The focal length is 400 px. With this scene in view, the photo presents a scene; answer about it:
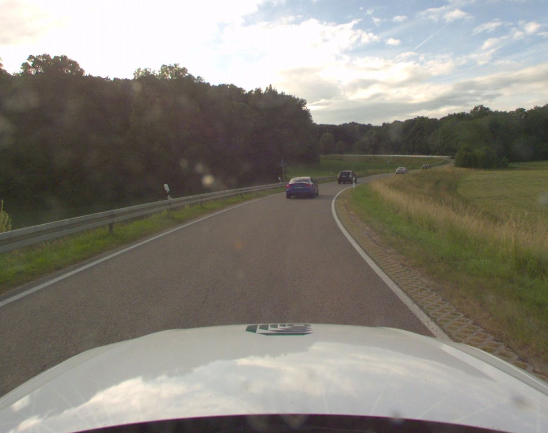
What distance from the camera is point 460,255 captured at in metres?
7.60

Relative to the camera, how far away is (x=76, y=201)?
61.5m

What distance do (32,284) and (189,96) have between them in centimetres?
6899

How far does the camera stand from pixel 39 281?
20.4 ft

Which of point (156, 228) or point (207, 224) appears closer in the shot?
point (156, 228)

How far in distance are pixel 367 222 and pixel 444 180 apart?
6132 cm

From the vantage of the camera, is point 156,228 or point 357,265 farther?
point 156,228

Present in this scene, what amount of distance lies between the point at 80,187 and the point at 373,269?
6447 cm

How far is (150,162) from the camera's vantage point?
66903mm

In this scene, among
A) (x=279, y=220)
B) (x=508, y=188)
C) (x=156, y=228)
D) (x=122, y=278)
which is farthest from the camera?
(x=508, y=188)

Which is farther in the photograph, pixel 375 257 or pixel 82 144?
pixel 82 144

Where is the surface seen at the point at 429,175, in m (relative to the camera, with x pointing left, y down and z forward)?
(-28.95, -7.73, 73.99)

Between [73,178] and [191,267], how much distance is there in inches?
2388

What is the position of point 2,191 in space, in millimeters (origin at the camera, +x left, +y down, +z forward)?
(38719, -3542, 56268)

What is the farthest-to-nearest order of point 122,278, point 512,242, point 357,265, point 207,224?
point 207,224 → point 512,242 → point 357,265 → point 122,278

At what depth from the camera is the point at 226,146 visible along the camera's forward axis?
7165 centimetres

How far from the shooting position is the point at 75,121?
59734 millimetres

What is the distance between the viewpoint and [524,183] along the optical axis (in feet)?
192

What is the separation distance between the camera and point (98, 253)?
8167 mm

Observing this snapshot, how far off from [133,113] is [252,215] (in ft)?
210

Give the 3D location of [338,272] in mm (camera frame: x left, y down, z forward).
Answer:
(-1027, 871, 6555)

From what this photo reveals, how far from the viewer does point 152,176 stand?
2623 inches

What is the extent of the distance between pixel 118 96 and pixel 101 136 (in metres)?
11.8
